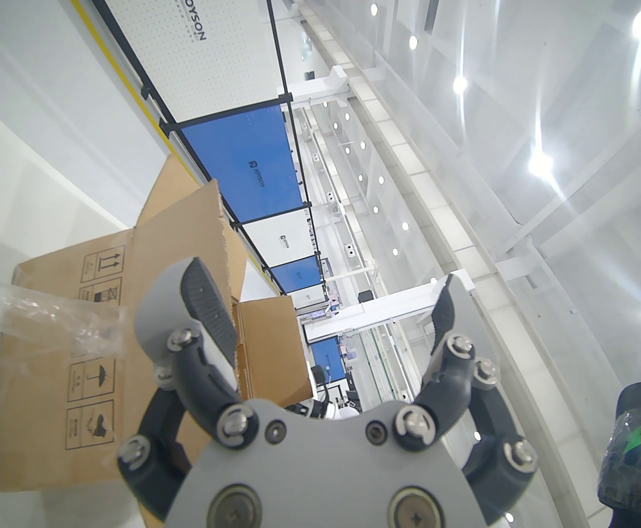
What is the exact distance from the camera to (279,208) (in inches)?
124.95

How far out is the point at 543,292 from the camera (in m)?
3.964

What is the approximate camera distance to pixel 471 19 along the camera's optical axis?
3.647 m

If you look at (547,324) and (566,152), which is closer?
(566,152)

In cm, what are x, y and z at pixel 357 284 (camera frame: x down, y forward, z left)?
(63.5, 751.5, -95.9)

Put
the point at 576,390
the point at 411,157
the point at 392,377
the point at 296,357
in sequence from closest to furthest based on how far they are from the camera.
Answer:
the point at 296,357, the point at 576,390, the point at 411,157, the point at 392,377

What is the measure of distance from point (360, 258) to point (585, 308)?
5162 mm

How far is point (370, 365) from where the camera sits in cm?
737.0

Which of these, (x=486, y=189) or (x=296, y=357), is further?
(x=486, y=189)

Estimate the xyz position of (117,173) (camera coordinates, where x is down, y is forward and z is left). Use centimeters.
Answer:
(-51.9, 130.9, 120.6)

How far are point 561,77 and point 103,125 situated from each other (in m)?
5.004

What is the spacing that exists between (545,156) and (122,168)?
198.92 inches

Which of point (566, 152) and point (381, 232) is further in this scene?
point (381, 232)

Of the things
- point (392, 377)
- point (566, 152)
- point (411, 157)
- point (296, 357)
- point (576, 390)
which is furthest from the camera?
point (392, 377)

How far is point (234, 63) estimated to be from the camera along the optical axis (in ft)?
5.680

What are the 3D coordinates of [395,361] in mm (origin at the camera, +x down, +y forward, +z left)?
(2976, 7221, -2061)

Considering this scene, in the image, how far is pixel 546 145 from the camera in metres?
3.330

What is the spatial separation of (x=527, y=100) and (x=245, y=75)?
4128 millimetres

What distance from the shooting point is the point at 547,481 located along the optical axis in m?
3.769

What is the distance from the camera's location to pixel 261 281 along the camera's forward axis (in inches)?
160.56

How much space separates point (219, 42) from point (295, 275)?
11.958 ft

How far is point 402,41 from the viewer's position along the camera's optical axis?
5.157 meters

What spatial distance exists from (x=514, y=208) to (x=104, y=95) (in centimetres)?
543.9
